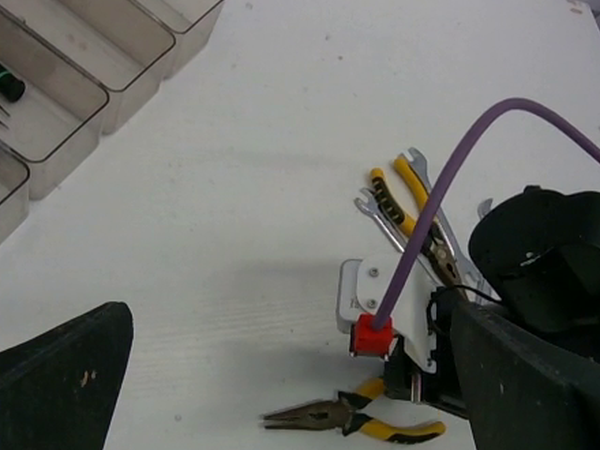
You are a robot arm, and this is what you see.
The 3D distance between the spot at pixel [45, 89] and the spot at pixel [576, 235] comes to 378 mm.
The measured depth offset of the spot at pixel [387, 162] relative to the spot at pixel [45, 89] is 131 mm.
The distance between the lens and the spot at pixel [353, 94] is 561 mm.
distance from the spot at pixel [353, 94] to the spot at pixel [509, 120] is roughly 225 mm
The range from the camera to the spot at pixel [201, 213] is 432 mm.
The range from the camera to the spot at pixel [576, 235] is 237 mm.
